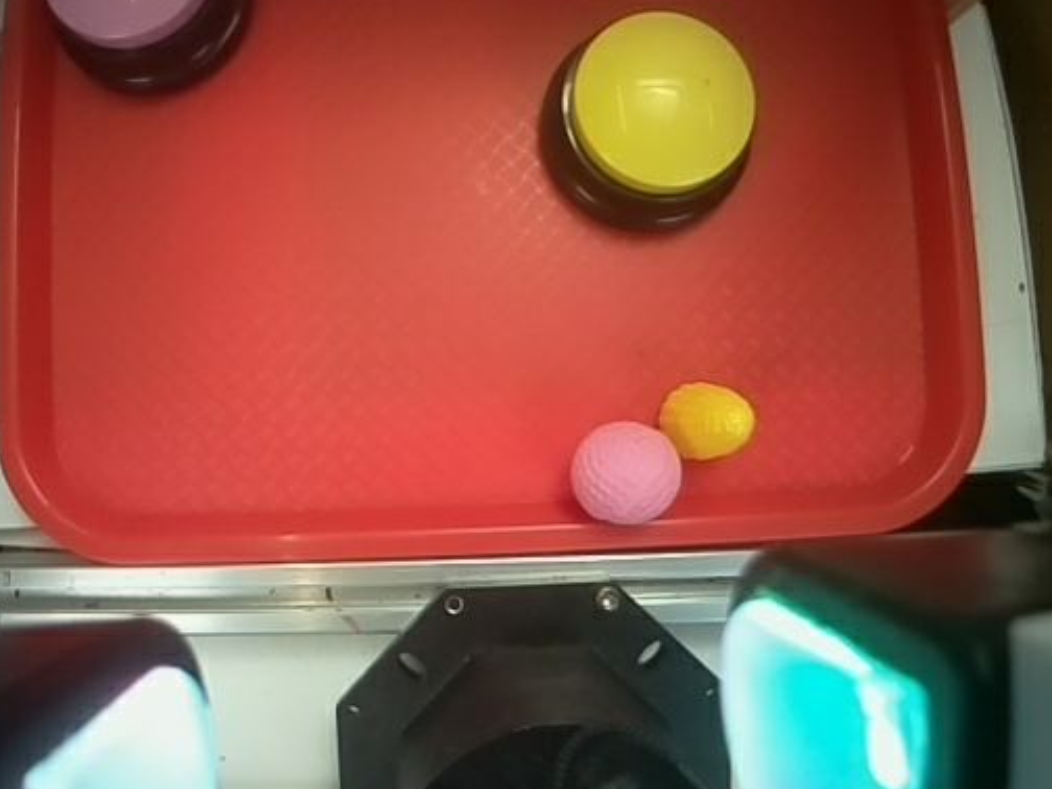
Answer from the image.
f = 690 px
Please work out how wide the yellow button at column 664, row 90 is.
about 7.1 cm
narrower than 9 cm, the pink ball at column 627, row 464?
yes
distance from camera to the pink ball at column 627, row 464?
about 25.9 cm
